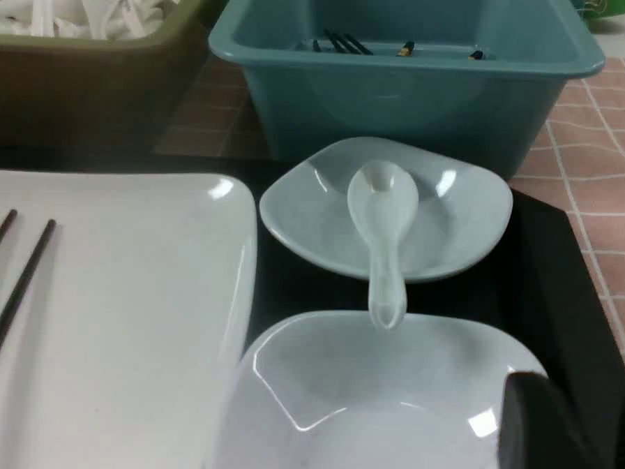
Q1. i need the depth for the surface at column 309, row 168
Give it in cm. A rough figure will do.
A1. 37 centimeters

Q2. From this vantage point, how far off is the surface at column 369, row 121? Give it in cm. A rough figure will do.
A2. 39 centimeters

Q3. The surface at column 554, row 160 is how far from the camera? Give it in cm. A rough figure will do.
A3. 44 centimeters

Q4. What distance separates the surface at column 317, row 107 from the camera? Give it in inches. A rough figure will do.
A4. 15 inches

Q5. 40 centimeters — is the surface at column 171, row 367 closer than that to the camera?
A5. Yes

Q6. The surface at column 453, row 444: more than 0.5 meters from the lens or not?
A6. No

